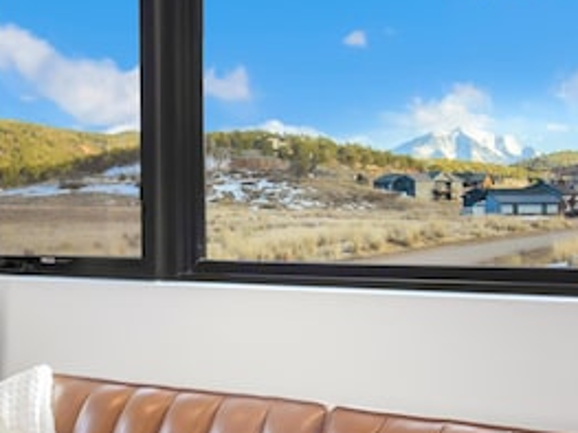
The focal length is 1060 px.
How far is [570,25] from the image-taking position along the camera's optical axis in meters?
2.42

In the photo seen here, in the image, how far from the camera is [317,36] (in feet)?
9.26

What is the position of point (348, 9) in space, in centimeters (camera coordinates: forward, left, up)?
(276, -15, 52)

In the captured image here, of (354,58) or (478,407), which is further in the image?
(354,58)

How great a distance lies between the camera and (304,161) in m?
2.87

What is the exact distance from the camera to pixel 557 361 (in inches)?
85.4

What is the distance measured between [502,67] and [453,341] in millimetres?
668

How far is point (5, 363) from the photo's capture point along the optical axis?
318cm

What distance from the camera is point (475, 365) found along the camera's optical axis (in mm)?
2268

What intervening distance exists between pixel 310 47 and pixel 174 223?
2.04 feet

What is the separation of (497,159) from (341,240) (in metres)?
0.48

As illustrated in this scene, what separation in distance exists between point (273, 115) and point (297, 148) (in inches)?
4.6

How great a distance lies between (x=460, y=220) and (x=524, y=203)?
0.56ft

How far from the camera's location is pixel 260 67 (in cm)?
292

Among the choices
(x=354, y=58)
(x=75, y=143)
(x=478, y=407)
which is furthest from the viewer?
(x=75, y=143)

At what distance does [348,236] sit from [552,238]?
0.57m

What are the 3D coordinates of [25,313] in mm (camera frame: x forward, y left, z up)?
(3138, 788, -289)

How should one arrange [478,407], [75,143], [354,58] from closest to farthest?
1. [478,407]
2. [354,58]
3. [75,143]

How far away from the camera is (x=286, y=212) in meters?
2.89

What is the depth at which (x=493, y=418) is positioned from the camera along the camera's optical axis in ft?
7.33

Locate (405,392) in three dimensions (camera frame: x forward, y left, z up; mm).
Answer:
(2365, -262, -395)

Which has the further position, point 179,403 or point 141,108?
point 141,108

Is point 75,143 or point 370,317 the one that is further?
point 75,143
